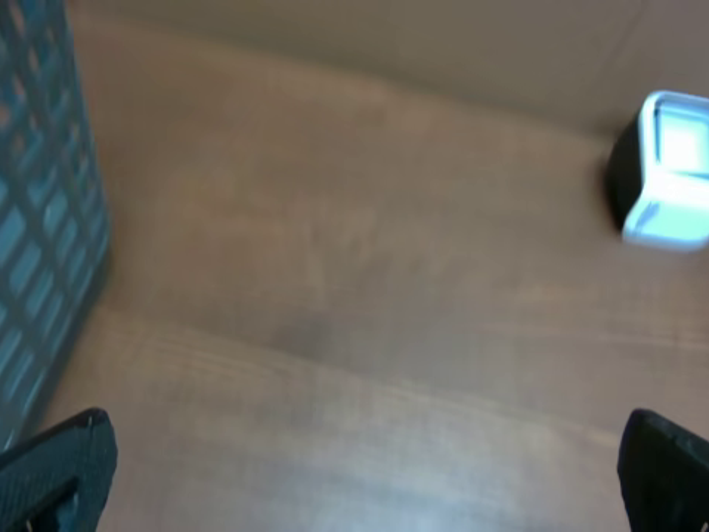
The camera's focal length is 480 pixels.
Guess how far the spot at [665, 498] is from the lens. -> 7.5 cm
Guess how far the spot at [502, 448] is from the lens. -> 33.0 cm
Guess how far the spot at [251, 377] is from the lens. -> 33.8 cm
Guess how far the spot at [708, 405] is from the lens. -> 36.9 cm
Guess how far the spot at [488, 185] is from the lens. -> 49.0 cm
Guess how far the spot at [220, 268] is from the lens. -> 38.8 cm
